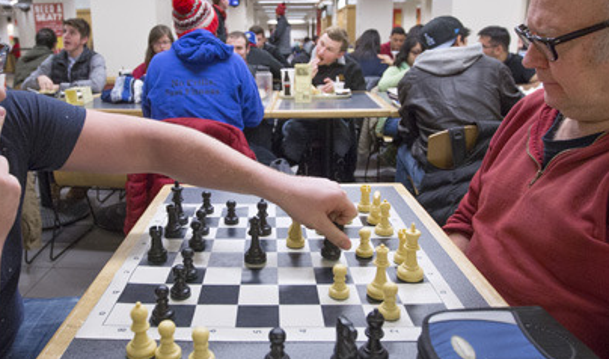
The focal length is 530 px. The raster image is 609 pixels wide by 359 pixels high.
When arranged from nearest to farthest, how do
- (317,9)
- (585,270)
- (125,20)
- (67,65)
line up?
(585,270) → (67,65) → (125,20) → (317,9)

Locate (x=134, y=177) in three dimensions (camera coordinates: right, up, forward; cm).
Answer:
(-79, 1, 242)

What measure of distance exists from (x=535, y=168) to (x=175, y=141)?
3.17 ft

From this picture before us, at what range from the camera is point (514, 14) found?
22.7 ft

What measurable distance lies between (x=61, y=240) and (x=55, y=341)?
2.91 metres

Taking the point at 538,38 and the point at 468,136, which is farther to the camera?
the point at 468,136

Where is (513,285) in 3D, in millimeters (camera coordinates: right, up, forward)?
(505, -259, 1335)

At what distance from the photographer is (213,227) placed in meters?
1.49

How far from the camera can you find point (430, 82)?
10.8 ft

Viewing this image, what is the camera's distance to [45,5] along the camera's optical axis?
13.2 meters

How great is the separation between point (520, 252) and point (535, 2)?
62 centimetres

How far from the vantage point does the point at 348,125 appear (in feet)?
15.3

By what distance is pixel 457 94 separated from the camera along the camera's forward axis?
3227mm

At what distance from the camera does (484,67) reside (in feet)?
10.7

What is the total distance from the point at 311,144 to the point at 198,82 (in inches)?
64.5

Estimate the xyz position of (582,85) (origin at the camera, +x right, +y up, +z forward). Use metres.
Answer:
(0.65, 0.22, 1.30)

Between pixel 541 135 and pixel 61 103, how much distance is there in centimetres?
132

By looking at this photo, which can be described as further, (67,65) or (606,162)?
(67,65)

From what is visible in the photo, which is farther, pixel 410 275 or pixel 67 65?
pixel 67 65

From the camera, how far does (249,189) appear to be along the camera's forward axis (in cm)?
140

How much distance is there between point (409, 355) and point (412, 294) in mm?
225

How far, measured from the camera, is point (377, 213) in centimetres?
152

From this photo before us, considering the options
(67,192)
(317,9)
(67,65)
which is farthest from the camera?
(317,9)
